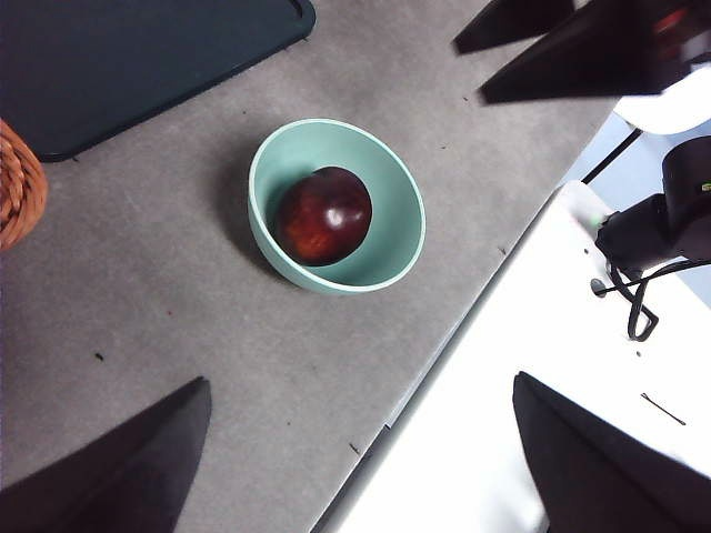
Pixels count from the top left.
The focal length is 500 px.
What is the fingertip distance to the apple at (324, 213) (cm)? -> ~19.8 cm.
How much space is there between your fingertips and the basket at (23, 182) (cm)? -> ~20.1 cm.
State the lateral offset of the teal bowl at (304, 147) with respect to the gripper tips. (Unit: cm) -> Left 4.2 cm.
Determine the vertical component, in the gripper camera image, of the teal bowl at (304, 147)'s offset from the gripper's pointing line. (Unit: cm) -> Up 2.7 cm.
